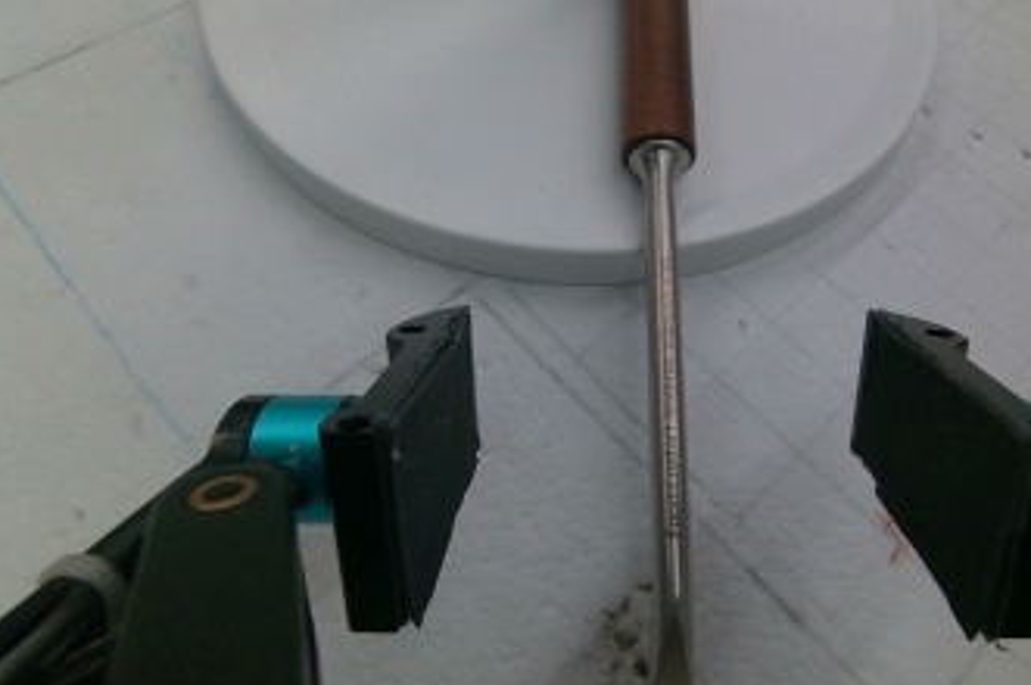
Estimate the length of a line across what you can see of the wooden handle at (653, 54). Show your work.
Actual span ≈ 1.5 cm
Opposite edges: (628, 55), (691, 54)
Apparent span = √((691 - 628)² + (55 - 54)²) = 63 px
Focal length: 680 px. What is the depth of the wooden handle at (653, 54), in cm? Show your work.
Distance = focal length · actual span / apparent span = 680 · 1.5 / 63 = 16.2 cm
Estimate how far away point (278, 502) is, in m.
0.065
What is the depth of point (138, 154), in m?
0.168
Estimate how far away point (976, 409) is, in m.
0.077
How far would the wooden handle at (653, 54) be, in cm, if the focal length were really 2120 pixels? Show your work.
Distance = focal length · actual span / apparent span = 2120 · 1.5 / 63 = 50.5 cm
